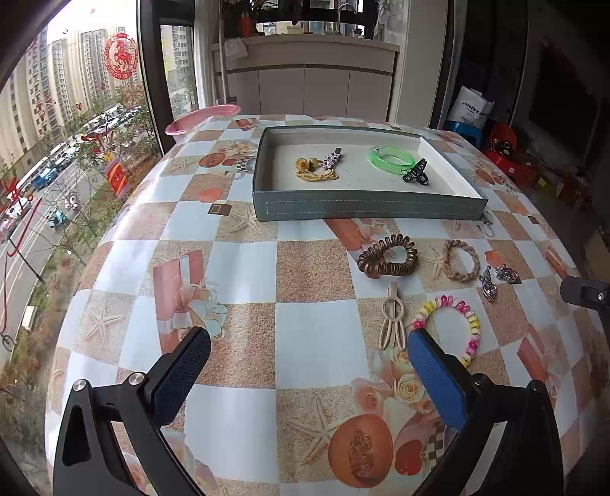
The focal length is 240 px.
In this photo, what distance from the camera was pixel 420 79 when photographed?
1.013 meters

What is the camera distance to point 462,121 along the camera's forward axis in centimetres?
120.9

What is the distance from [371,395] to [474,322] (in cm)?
11.0

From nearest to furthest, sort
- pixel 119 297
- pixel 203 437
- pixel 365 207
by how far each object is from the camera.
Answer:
1. pixel 203 437
2. pixel 119 297
3. pixel 365 207

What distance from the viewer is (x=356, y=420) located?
0.123 m

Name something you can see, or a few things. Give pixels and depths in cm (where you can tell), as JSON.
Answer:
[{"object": "round table", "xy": [244, 275], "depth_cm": 19.4}, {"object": "grey tray", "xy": [366, 210], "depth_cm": 23.6}, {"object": "brown spiral tie", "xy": [387, 256]}, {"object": "beige clip", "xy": [392, 321], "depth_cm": 16.5}, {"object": "braided bracelet", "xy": [461, 260]}, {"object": "pink basin", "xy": [202, 118]}]

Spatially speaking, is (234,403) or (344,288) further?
(344,288)

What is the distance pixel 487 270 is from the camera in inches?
7.50

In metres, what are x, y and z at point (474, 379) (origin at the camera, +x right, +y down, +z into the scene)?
(0.059, 0.042, 0.061)

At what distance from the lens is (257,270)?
0.648ft

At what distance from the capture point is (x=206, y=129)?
1.381ft

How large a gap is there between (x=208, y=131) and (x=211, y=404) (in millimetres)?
489

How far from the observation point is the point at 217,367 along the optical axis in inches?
5.62

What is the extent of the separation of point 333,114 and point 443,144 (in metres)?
1.190

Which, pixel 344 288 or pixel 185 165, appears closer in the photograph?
pixel 344 288

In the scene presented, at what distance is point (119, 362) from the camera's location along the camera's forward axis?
0.127m

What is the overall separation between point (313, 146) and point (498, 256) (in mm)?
324

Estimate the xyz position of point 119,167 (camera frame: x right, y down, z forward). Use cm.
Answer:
(-77.6, -38.5, 68.1)
